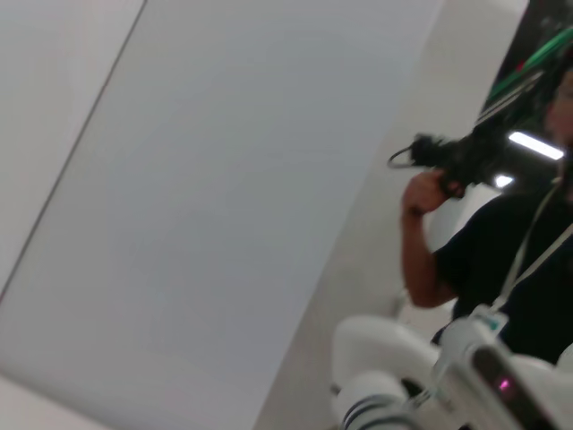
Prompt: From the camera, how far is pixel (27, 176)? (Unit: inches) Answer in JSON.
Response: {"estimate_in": 26.1}

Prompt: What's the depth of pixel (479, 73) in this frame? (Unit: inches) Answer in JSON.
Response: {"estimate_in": 58.4}

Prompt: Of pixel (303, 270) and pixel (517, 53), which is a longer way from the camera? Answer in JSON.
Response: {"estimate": "pixel (517, 53)"}

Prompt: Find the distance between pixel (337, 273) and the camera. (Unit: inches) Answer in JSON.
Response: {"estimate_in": 54.8}

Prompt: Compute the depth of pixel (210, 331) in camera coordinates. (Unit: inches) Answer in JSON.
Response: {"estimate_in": 28.5}

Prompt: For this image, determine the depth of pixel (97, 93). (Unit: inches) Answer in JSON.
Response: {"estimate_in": 28.6}

